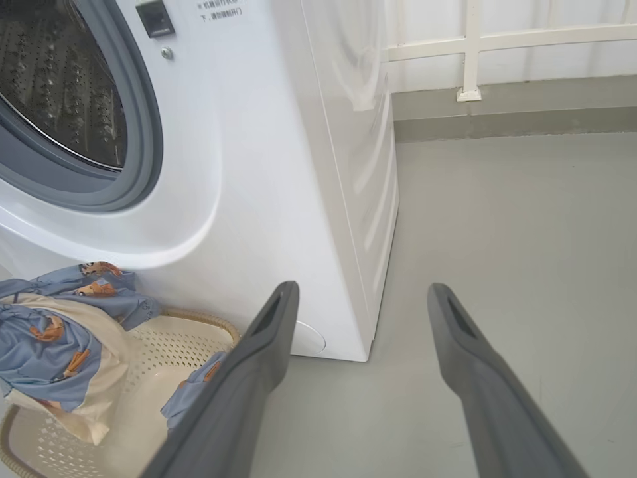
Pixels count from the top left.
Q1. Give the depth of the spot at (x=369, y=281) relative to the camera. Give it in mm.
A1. 451

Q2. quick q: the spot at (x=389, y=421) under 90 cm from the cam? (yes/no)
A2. Yes.

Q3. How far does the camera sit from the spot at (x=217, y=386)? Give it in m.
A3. 0.07

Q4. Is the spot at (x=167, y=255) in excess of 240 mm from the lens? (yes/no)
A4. Yes.

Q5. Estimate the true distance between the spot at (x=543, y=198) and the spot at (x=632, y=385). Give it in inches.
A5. 16

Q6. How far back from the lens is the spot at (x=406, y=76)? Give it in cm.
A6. 99

